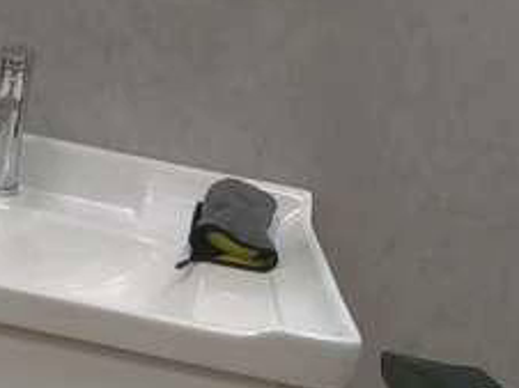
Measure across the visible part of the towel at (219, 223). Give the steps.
Physical size ≈ 9.5 cm
Edges: (191, 222), (269, 227)
Size in the image = √((269 - 191)² + (227 - 222)²) = 78 px
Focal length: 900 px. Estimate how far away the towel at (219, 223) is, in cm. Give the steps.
Distance from the camera = focal length · physical size / size in the image = 900 · 9.5 / 78 = 109.6 cm
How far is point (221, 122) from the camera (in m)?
1.190
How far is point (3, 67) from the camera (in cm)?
111.0
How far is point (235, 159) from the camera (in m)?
1.198
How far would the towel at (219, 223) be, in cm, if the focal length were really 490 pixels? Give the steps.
Distance from the camera = focal length · physical size / size in the image = 490 · 9.5 / 78 = 59.7 cm
